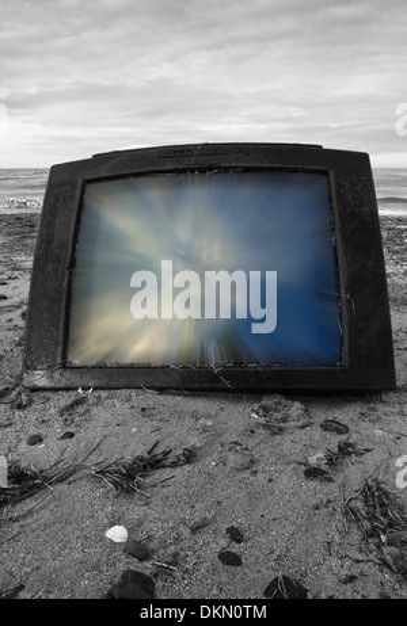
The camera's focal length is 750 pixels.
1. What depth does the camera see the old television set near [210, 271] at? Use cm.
111.1
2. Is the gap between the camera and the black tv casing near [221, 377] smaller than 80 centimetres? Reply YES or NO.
NO
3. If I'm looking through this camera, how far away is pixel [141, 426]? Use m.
1.131
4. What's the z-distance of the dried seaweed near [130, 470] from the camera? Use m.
1.025
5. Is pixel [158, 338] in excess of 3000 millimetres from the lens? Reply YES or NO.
NO
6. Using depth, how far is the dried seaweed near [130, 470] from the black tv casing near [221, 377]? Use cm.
19.9
